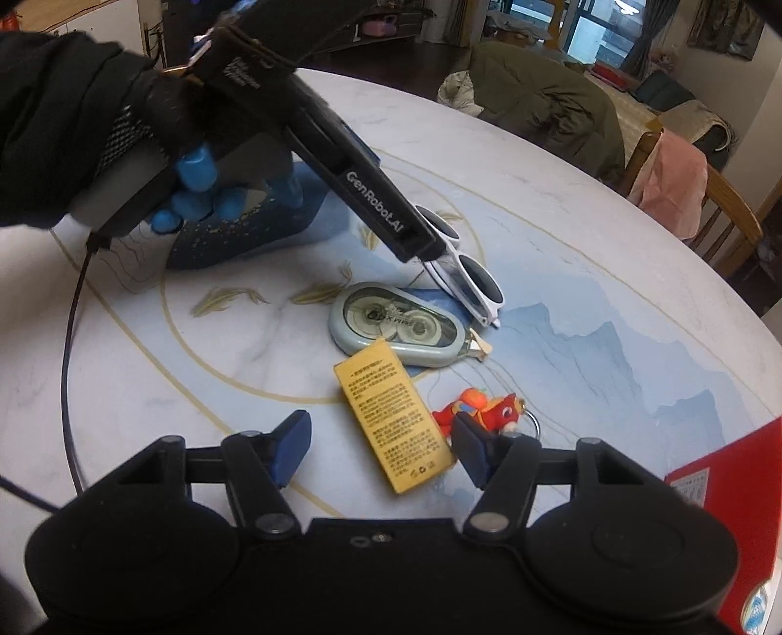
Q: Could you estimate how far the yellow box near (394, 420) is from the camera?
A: 169 mm.
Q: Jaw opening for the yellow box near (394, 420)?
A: 32 mm.
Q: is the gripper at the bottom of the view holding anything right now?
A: no, its jaws are open and it isn't gripping anything.
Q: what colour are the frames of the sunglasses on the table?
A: the frames are white.
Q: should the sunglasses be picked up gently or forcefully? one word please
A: gently
